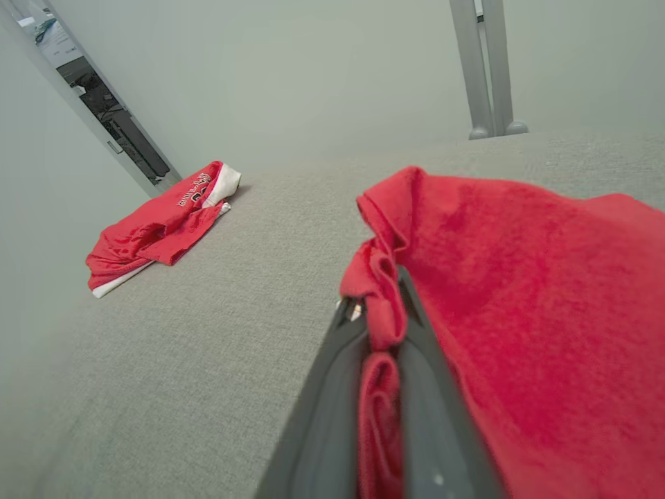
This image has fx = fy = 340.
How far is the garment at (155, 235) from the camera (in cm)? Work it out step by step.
True size ≈ 22.3 cm
Endpoints: (90, 278), (239, 182)
Apparent size = √((239 - 90)² + (278 - 182)²) = 177 px
Distance from the camera = focal length × true size / apparent size = 340 × 22.3 / 177 = 42.8 cm
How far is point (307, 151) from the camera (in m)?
0.875
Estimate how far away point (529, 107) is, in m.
0.615
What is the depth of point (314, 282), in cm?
27.7
